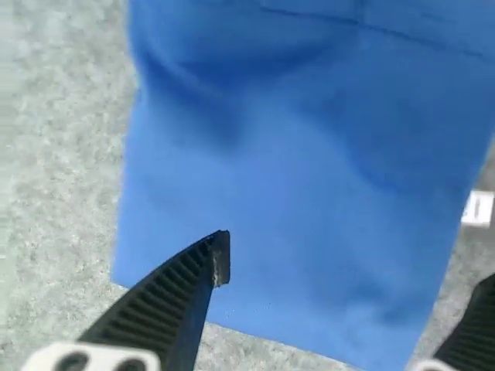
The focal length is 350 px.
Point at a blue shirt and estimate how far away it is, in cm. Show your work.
Location: (294, 154)
Edges: (124, 166), (471, 188)
Size in the image = sqrt((471 - 124)^2 + (188 - 166)^2) = 348 px
Physical size ≈ 16.5 cm
Depth = focal length * physical size / size in the image = 350 * 16.5 / 348 = 16.6 cm
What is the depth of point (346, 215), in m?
0.170
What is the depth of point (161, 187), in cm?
17.9
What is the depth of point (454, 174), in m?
0.156
